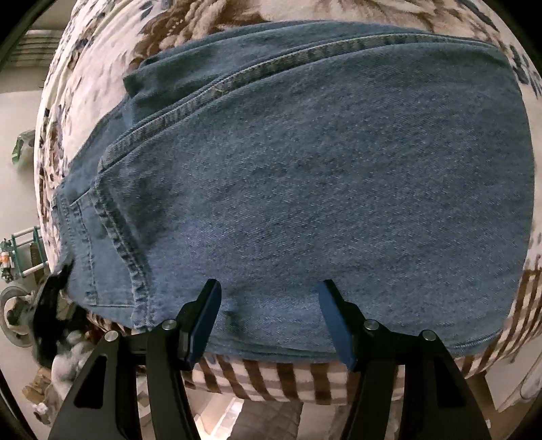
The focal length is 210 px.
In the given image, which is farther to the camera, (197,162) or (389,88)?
(197,162)

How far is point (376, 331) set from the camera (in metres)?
0.07

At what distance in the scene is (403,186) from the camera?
0.323 ft

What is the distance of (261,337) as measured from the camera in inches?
5.69

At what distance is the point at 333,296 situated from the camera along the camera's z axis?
3.84 inches

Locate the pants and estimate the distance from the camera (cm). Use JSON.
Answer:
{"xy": [322, 169], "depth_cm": 11.0}

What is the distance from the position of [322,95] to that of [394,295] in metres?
0.13

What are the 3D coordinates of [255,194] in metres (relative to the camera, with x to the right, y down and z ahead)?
(-0.009, -0.021, 0.126)

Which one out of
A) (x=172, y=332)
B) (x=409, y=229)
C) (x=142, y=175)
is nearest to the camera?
(x=172, y=332)

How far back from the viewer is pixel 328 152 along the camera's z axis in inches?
4.18

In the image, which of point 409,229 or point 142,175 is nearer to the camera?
point 409,229

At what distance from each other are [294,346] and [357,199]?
0.368 feet

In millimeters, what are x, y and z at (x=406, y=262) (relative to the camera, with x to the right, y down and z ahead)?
(85, 21, 109)

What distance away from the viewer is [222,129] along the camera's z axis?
0.12 meters

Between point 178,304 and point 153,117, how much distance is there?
15.6cm

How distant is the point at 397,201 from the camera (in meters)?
0.10

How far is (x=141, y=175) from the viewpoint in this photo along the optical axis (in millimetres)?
143

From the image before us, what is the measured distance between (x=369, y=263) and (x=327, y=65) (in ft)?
0.40
